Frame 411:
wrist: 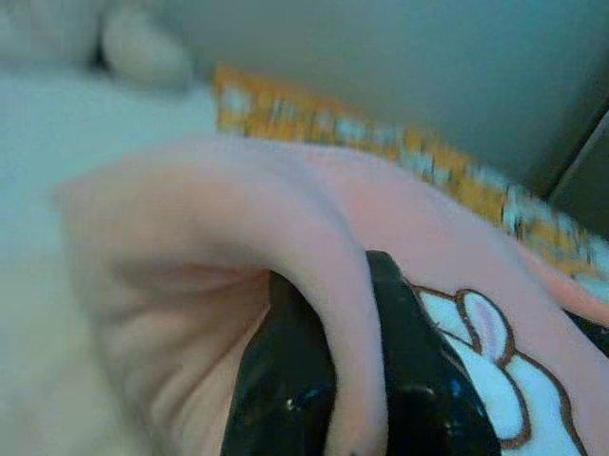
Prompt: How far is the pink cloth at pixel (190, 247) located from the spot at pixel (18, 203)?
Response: 42.0 cm

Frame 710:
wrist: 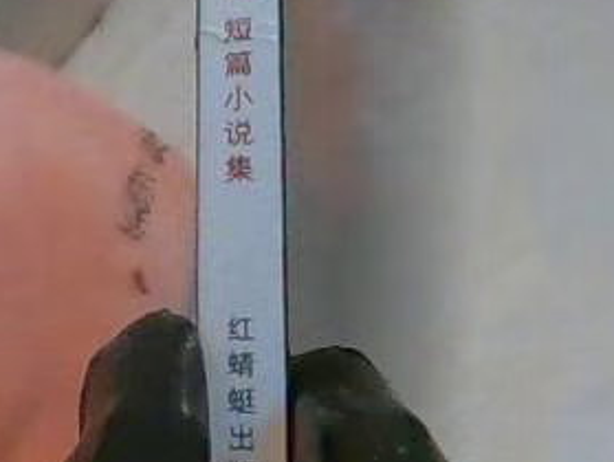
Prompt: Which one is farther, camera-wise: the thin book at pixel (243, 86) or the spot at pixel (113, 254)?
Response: the spot at pixel (113, 254)

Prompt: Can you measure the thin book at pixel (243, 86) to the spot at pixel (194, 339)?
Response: 2.7 cm

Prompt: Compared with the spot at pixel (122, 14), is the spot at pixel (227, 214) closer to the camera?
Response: yes

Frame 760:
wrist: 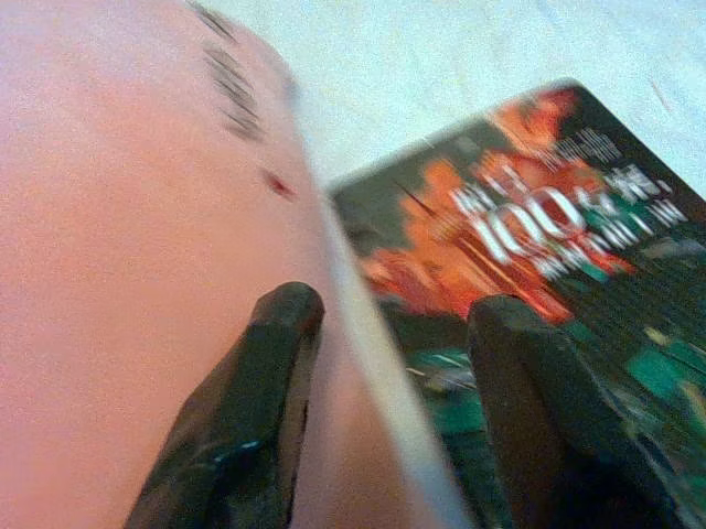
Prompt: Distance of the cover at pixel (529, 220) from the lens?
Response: 18.8 cm

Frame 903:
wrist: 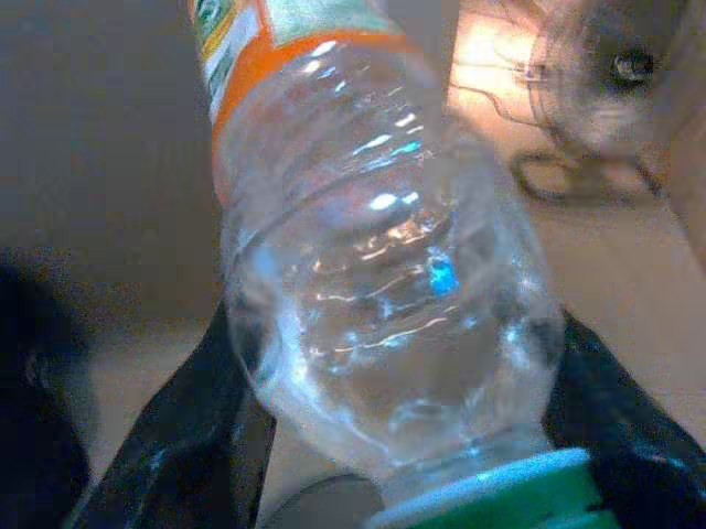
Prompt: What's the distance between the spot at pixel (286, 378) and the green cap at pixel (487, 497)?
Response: 3.2 cm

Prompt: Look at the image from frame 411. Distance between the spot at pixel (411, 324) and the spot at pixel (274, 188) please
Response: 3.8 cm

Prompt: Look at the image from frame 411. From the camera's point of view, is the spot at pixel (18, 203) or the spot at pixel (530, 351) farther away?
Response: the spot at pixel (18, 203)

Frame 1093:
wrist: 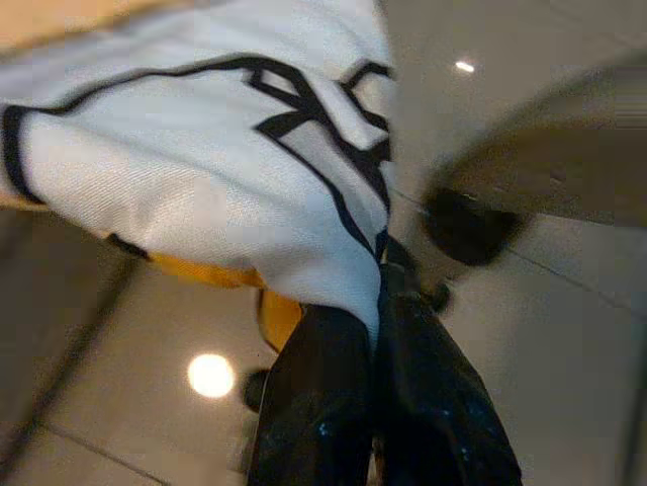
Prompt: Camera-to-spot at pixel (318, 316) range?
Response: 6.9 cm

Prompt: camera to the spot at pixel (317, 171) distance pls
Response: 8.6 cm

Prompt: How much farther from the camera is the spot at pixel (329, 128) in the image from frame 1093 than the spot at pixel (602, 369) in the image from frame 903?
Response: 4.5 cm

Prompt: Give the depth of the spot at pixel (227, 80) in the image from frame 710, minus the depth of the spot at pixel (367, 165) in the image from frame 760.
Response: -13.0 cm

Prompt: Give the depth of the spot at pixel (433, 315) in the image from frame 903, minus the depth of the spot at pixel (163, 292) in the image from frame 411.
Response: -4.2 cm

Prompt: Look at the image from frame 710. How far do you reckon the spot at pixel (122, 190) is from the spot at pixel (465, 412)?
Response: 16.2 cm

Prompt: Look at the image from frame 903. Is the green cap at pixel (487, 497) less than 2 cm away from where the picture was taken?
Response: no

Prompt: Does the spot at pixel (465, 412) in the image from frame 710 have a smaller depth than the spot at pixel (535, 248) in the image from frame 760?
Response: no

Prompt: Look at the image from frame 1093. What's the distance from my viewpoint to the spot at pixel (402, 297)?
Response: 7.5 cm

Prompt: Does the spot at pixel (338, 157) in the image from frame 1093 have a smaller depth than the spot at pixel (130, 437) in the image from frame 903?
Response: no

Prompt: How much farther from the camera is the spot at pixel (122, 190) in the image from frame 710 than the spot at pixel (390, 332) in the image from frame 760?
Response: 15.8 cm

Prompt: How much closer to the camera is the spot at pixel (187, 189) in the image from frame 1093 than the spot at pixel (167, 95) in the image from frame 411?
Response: 74.6 cm

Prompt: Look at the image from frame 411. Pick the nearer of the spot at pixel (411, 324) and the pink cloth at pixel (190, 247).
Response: the spot at pixel (411, 324)

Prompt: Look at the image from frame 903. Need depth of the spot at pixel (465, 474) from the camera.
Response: 6.1 cm

